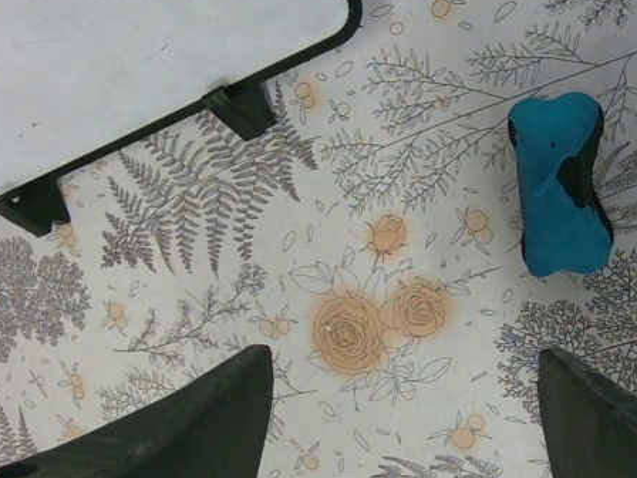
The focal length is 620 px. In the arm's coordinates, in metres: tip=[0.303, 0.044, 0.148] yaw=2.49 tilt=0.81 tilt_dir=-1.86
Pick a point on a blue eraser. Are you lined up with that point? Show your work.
Blue eraser: at (553, 125)
Spot straight below the gripper: (515, 281)
Gap right in the image ≈ 0.018 m
Gap up in the image ≈ 0.067 m
Image right, in the arm's axes = (cos(yaw), sin(yaw)) = (cos(2.49), sin(2.49)) = (-0.795, 0.606)
Image up, in the arm's axes = (-sin(yaw), cos(yaw)) = (-0.606, -0.795)
Move = gap right × image right + gap up × image up = 0.018 × (-0.795, 0.606) + 0.067 × (-0.606, -0.795) = (-0.055, -0.042) m
New position = tip + move = (0.303, 0.044) + (-0.055, -0.042) = (0.248, 0.002) m
Length of the move = √((-0.055)² + (-0.042)²) = 0.069 m
Lined up (within 0.02 m)? 0.069 ≥ 0.02, so no
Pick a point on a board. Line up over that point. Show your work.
Board: at (4, 51)
Spot straight below the gripper: (515, 281)
Gap right in the image ≈ -0.210 m
Gap up in the image ≈ 0.102 m
Image right, in the arm's axes = (cos(yaw), sin(yaw)) = (cos(2.49), sin(2.49)) = (-0.795, 0.606)
Image up, in the arm's axes = (-sin(yaw), cos(yaw)) = (-0.606, -0.795)
Move = gap right × image right + gap up × image up = -0.210 × (-0.795, 0.606) + 0.102 × (-0.606, -0.795) = (0.105, -0.208) m
New position = tip + move = (0.303, 0.044) + (0.105, -0.208) = (0.408, -0.164) m
Length of the move = √(0.105² + (-0.208)²) = 0.233 m
Lined up before the move (within 0.02 m)? 0.233 ≥ 0.02, so no
